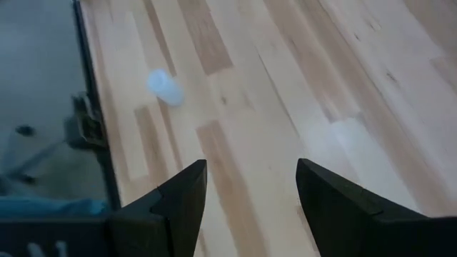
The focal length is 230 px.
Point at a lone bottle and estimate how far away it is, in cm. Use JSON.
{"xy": [164, 85], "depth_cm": 31.1}
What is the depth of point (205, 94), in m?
0.360
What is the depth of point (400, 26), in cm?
32.5
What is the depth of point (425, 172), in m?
0.273
